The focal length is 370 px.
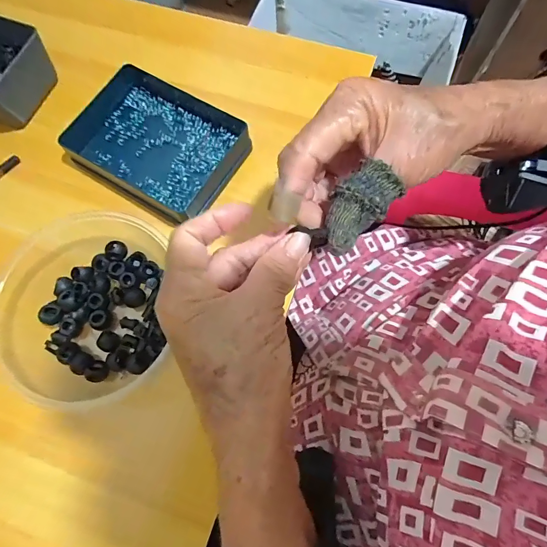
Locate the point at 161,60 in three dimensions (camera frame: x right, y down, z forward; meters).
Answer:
(-0.121, -0.228, 0.400)

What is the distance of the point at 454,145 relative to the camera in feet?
0.698

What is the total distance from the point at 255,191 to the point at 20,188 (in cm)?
23.1

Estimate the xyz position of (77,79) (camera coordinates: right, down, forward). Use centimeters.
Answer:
(-21.4, -21.2, 40.7)

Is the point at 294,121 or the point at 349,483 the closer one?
the point at 349,483

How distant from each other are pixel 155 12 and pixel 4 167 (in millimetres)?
238

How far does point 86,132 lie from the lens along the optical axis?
355 mm

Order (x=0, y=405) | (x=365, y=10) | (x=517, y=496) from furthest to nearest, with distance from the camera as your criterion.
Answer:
1. (x=365, y=10)
2. (x=0, y=405)
3. (x=517, y=496)

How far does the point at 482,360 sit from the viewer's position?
0.603 ft

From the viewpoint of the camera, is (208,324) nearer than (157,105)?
Yes

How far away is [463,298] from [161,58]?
0.383 meters

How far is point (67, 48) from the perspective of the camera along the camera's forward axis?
411 mm

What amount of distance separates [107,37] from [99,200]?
19.9 cm

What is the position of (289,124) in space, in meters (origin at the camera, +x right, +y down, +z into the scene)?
(0.016, -0.148, 0.371)

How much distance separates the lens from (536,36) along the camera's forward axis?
100.6 centimetres

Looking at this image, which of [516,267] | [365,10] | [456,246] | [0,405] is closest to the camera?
[516,267]

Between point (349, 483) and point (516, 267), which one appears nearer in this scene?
point (516, 267)

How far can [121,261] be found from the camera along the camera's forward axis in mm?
321

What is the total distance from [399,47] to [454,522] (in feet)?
2.809

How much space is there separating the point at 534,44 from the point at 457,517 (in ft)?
4.284

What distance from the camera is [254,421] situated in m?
0.166

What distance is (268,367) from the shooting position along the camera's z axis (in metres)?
0.176

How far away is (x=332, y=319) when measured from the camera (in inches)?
12.96
